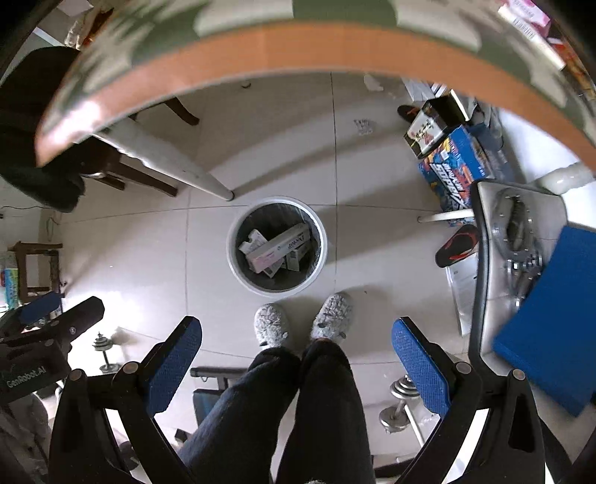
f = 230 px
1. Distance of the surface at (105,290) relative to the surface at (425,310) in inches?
61.5 inches.
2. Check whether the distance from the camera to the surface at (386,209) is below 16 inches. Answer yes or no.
No.
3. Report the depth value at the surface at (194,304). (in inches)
34.0 inches.
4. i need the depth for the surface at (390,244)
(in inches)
31.0 inches.
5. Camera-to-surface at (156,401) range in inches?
2.4 inches.
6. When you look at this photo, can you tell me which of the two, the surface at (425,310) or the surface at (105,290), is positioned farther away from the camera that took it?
The surface at (105,290).
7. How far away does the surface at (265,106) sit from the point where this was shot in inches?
33.1 inches.
